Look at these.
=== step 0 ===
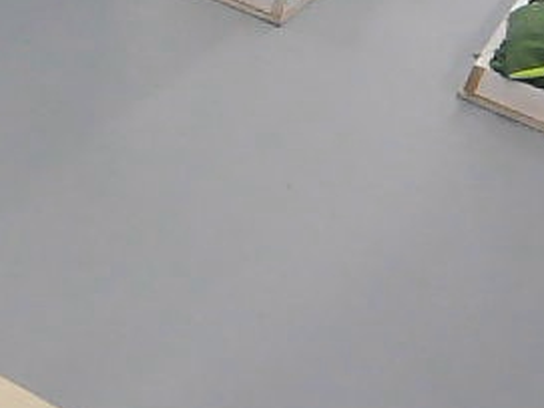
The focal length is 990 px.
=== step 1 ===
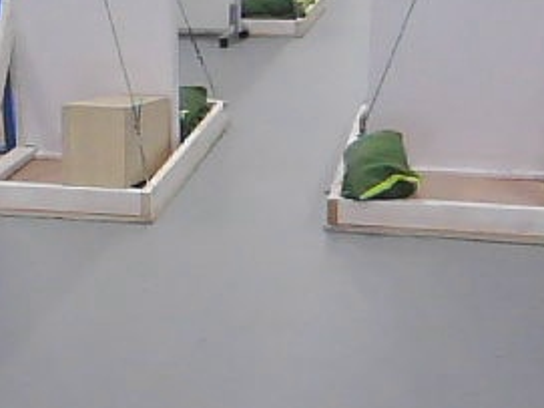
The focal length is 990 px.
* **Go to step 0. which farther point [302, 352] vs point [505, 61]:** point [505, 61]
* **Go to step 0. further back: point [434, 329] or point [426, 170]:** point [426, 170]
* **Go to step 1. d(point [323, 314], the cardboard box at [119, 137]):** 0.96 metres
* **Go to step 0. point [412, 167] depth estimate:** 2.28 metres
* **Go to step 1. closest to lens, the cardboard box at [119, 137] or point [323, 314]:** point [323, 314]
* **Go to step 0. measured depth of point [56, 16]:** 2.43 metres
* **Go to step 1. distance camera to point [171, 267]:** 2.58 metres
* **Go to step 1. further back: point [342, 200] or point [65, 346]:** point [342, 200]
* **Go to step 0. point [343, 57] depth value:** 2.67 metres
